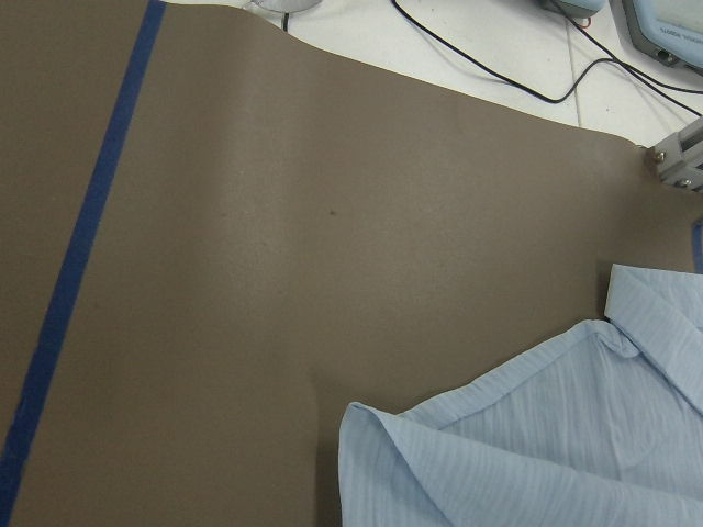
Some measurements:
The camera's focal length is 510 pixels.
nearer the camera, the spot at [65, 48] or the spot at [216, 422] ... spot at [216, 422]
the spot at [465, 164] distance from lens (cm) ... 33.3
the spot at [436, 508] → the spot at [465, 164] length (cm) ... 20.6
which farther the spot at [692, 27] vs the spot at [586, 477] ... spot at [692, 27]
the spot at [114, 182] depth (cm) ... 25.5
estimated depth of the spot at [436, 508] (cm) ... 24.3
